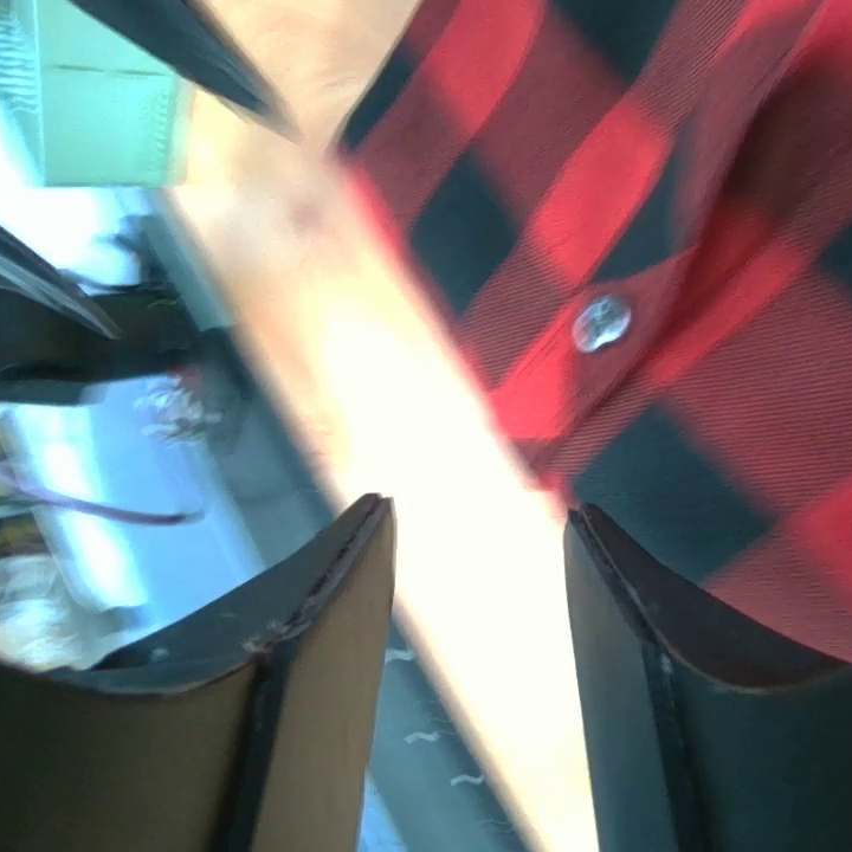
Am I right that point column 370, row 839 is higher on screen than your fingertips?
No.
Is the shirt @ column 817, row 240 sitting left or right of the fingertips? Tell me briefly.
Right!
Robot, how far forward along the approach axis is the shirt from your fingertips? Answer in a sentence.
The shirt is 4.8 centimetres ahead.
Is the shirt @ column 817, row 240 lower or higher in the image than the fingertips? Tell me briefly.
The shirt @ column 817, row 240 is higher in the image.
